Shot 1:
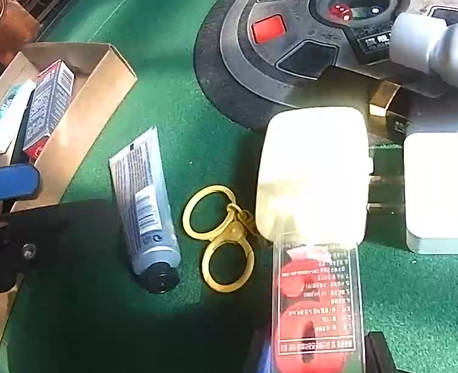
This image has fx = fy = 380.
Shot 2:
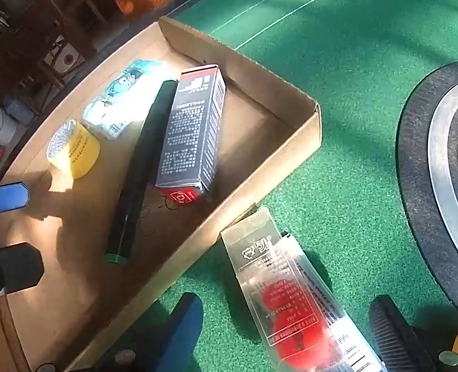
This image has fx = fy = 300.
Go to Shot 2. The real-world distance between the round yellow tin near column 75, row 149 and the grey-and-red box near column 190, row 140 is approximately 4 inches.
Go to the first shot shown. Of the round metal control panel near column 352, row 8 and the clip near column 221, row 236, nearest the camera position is the clip.
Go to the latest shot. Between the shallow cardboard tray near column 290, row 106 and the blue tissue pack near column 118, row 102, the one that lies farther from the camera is the blue tissue pack.
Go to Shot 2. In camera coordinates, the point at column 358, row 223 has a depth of 6 inches.
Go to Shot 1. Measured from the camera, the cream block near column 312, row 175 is 6 inches away.
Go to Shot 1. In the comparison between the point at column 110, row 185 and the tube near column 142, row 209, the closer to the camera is the tube near column 142, row 209.
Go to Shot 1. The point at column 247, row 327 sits 6 inches from the camera.
